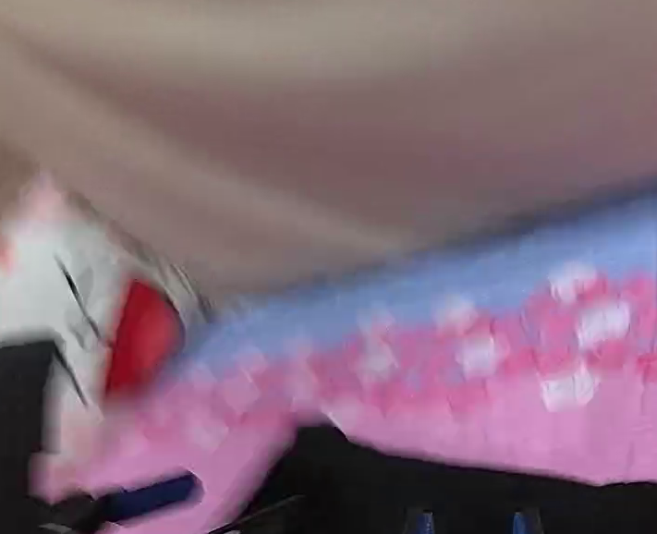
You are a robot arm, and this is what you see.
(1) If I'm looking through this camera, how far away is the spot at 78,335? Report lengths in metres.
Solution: Maybe 0.749 metres.
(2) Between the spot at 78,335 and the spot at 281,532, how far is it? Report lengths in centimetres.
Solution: approx 64.4 centimetres
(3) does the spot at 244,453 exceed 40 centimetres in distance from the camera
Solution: yep
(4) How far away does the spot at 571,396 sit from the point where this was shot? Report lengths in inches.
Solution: Approximately 12.0 inches.
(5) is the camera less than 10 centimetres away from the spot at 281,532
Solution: nope
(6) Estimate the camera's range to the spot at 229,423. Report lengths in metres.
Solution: The depth is 0.553 metres.
